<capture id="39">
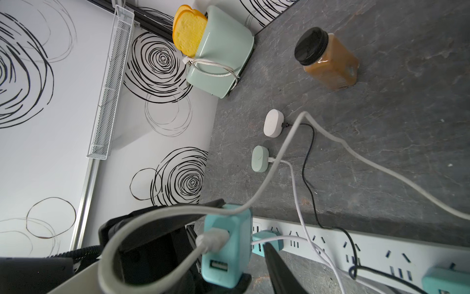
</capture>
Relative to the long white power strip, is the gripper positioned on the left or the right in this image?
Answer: Left.
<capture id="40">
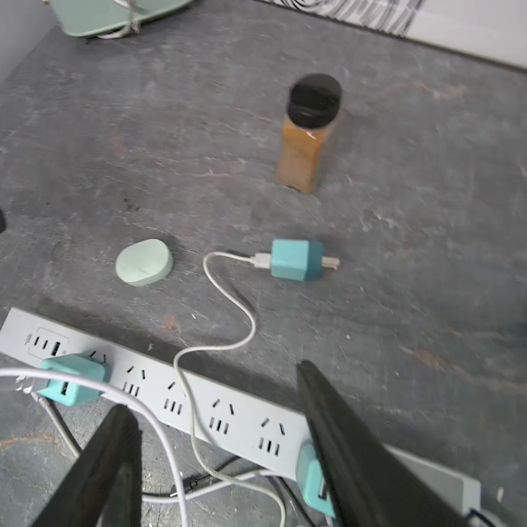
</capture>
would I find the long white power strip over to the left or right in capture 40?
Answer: Left.
